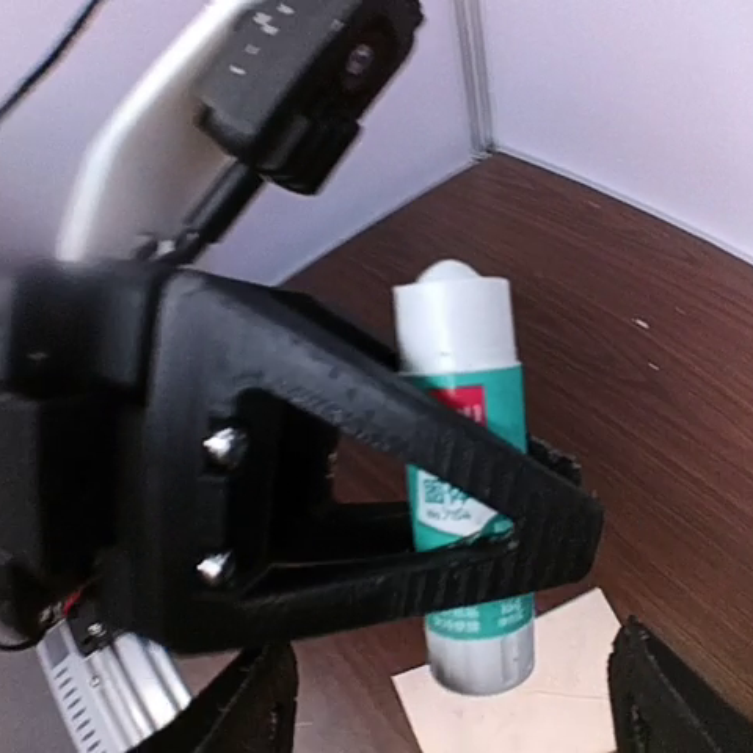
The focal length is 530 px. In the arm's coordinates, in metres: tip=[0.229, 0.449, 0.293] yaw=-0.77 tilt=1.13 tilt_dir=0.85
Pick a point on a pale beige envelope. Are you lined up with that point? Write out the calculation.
Pale beige envelope: pixel (557, 712)
Going straight down, the gripper lands at: (453, 658)
Error right in the picture: about 0.037 m
Error up in the picture: about 0.005 m, after correcting for the viewing angle (in raw pixels, the point is below the landing spot)
Picture right, in the arm's axes = (cos(yaw), sin(yaw)) = (cos(-0.77), sin(-0.77)) = (0.718, -0.696)
Picture up, in the arm's axes = (-sin(yaw), cos(yaw)) = (0.696, 0.718)
Move = error right * picture right + error up * picture up = 0.037 * (0.718, -0.696) + 0.005 * (0.696, 0.718) = (0.030, -0.022) m
Target = tip + move = (0.229, 0.449) + (0.030, -0.022) = (0.259, 0.427) m
Length of the move = sqrt(0.030^2 + (-0.022)^2) = 0.037 m
Lined up (within 0.02 m)? 0.037 >= 0.02, so no
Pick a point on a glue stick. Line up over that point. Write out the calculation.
Glue stick: pixel (454, 314)
Going straight down, the gripper lands at: (453, 658)
Error right in the picture: about 0.006 m
Error up in the picture: about 0.047 m
Picture right, in the arm's axes = (cos(yaw), sin(yaw)) = (cos(-0.77), sin(-0.77)) = (0.718, -0.696)
Picture up, in the arm's axes = (-sin(yaw), cos(yaw)) = (0.696, 0.718)
Move = error right * picture right + error up * picture up = 0.006 * (0.718, -0.696) + 0.047 * (0.696, 0.718) = (0.037, 0.030) m
Target = tip + move = (0.229, 0.449) + (0.037, 0.030) = (0.266, 0.479) m
Length of the move = sqrt(0.037^2 + 0.030^2) = 0.048 m
Lined up before moving (within 0.02 m)? 0.048 >= 0.02, so no
